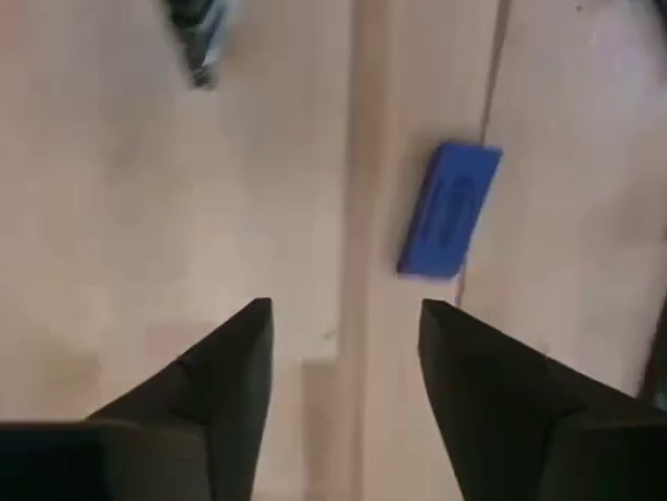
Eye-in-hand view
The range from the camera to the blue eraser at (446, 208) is 16 centimeters.
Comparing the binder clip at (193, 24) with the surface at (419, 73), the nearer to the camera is the binder clip at (193, 24).
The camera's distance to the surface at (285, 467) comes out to 20 centimeters.
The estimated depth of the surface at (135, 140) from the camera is 14 centimeters.
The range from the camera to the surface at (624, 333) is 20 centimeters.
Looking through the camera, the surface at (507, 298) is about 18 centimeters away.
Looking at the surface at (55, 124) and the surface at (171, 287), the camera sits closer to the surface at (55, 124).
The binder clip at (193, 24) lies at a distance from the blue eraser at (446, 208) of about 9 centimeters.
